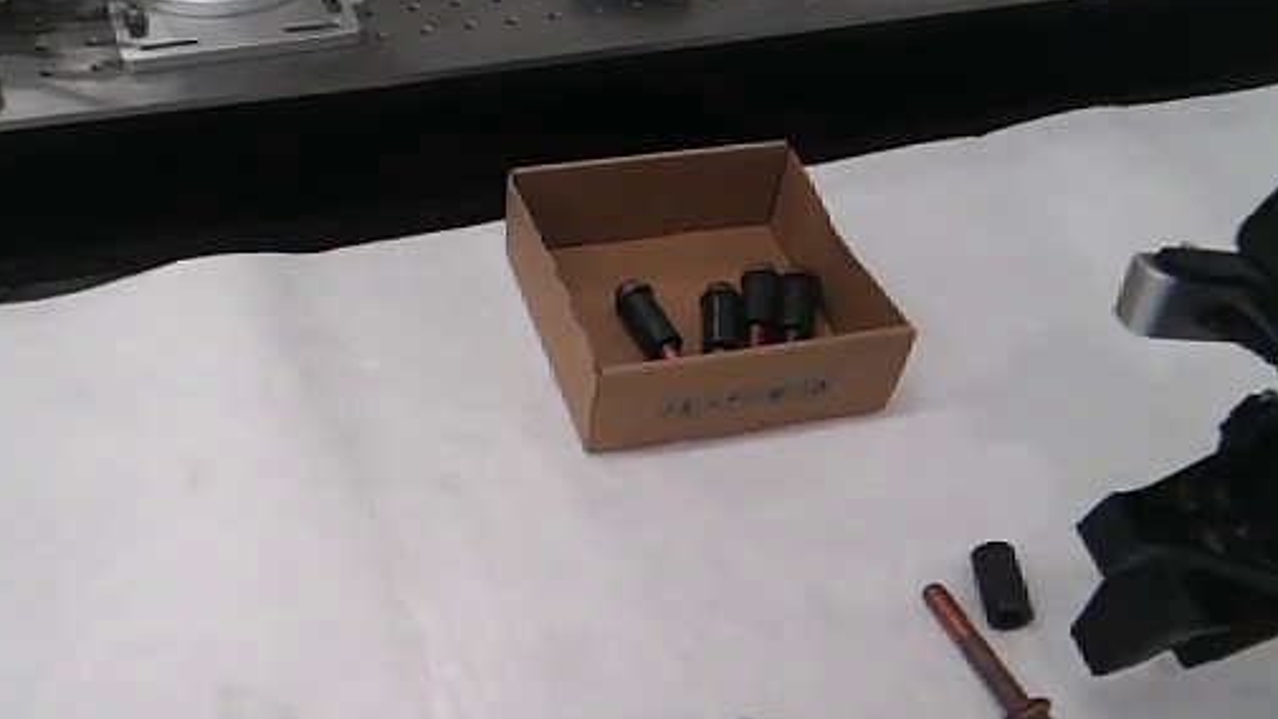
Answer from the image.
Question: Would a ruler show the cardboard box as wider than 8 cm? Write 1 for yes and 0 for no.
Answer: 1

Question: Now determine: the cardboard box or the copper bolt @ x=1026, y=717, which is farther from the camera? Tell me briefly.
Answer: The cardboard box, it's more distant.

